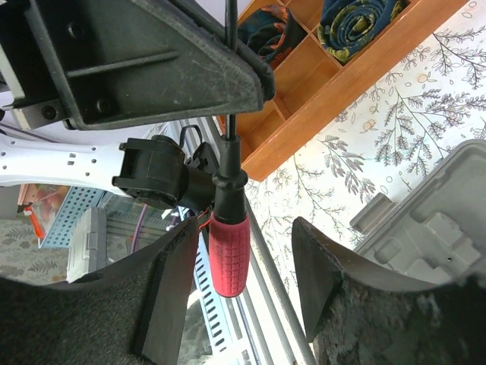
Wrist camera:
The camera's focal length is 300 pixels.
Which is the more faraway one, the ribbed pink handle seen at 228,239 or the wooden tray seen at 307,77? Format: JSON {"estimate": "wooden tray"}
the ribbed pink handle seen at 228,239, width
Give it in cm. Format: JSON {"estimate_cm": 1.8}
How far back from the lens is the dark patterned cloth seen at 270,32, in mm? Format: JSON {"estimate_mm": 406}
